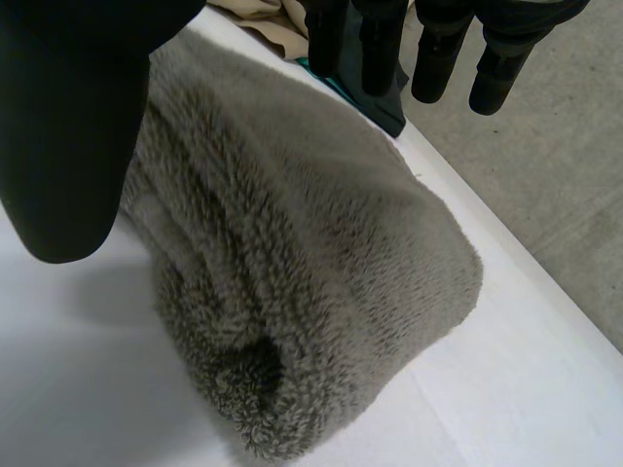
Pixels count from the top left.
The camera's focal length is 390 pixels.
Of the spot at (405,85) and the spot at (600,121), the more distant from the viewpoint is the spot at (405,85).
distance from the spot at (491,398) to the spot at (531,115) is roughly 60.5 cm
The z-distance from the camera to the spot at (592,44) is 61.6 cm.
